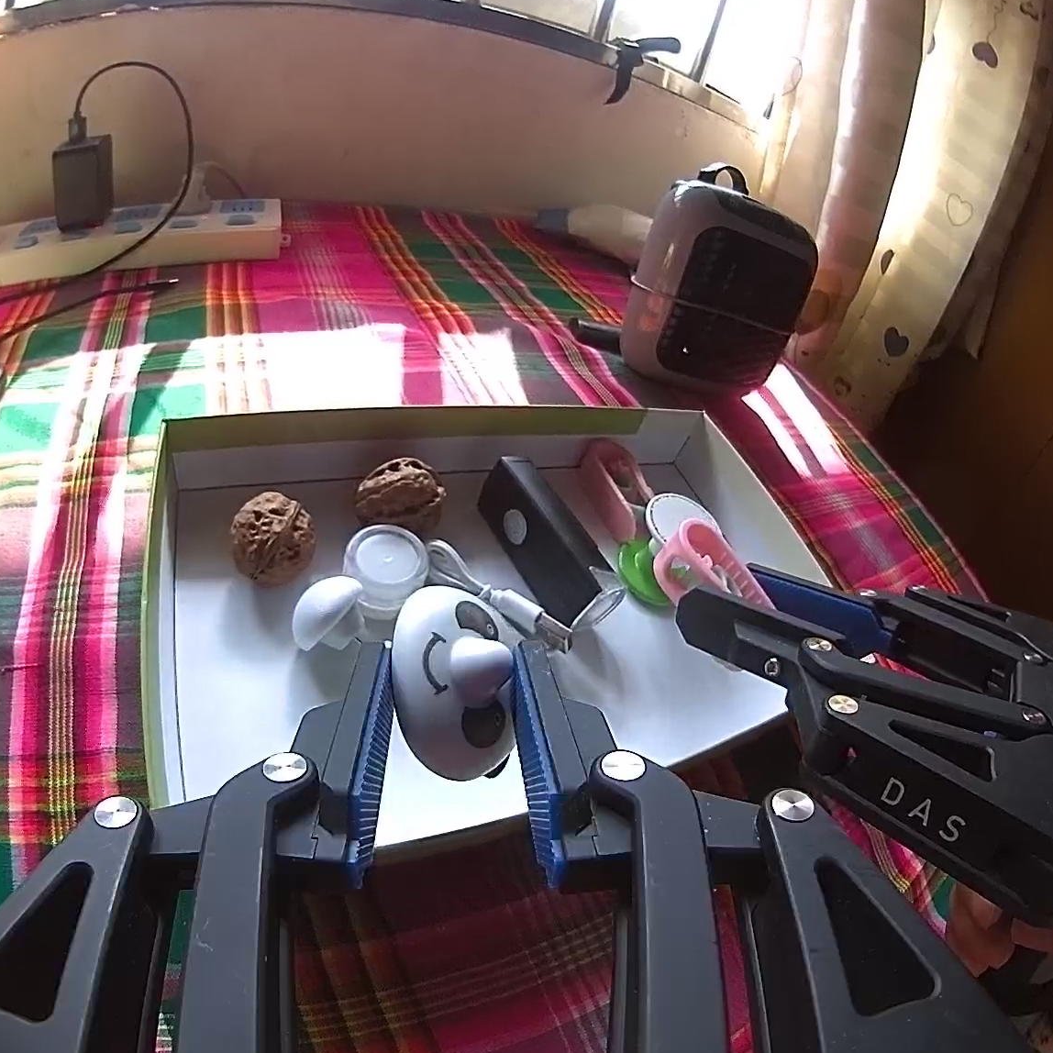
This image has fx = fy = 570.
Query: When you look at this picture and think about how far things are from the camera, which would you say is nearer, the white power strip or the round white panda toy?
Result: round white panda toy
Query: What's the minimum gripper opening that fits around the long black block? Use centimeters. A rough figure will do. Just the number.
Result: 3
Query: Depth reading at the long black block? Use centimeters. A rough figure will do. Just the number.
Result: 19
